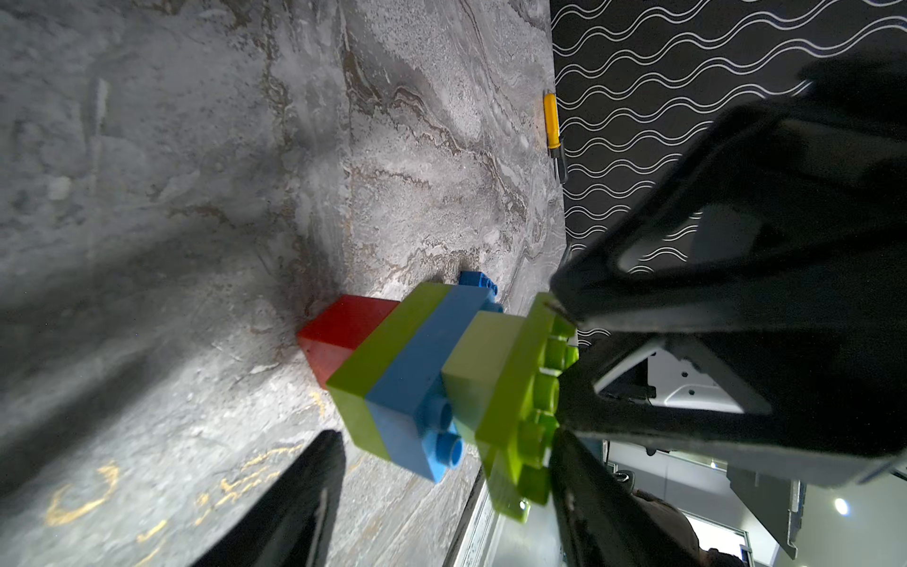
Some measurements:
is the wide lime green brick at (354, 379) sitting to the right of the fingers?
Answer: no
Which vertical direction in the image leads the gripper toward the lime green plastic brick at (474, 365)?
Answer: up
